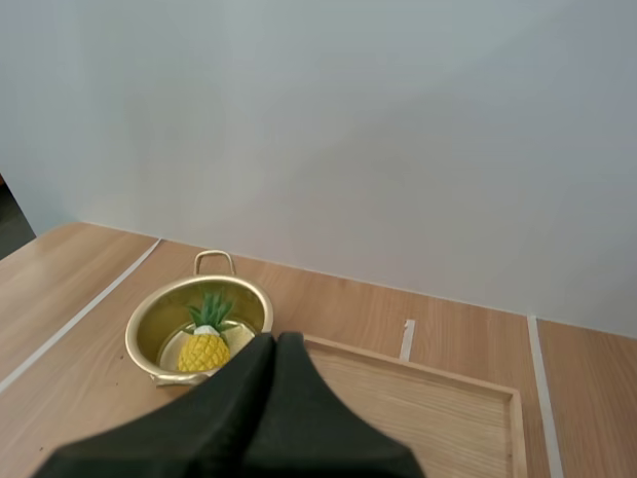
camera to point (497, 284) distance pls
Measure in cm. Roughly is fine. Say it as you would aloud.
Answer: fifty-five centimetres
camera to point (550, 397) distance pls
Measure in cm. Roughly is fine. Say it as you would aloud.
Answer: forty-six centimetres
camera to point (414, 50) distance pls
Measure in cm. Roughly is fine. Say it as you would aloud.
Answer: forty-two centimetres
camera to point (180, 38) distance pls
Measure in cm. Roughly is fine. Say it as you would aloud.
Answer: forty-nine centimetres
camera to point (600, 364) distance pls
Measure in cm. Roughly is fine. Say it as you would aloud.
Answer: forty-nine centimetres
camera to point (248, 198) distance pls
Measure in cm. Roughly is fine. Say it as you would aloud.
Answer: sixty centimetres
